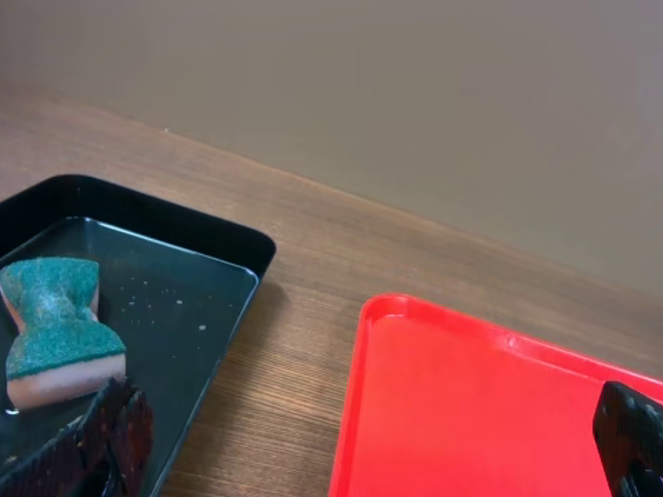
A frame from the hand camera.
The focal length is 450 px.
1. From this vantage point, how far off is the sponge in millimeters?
The camera is 232 millimetres from the sponge.
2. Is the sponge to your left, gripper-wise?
Yep.
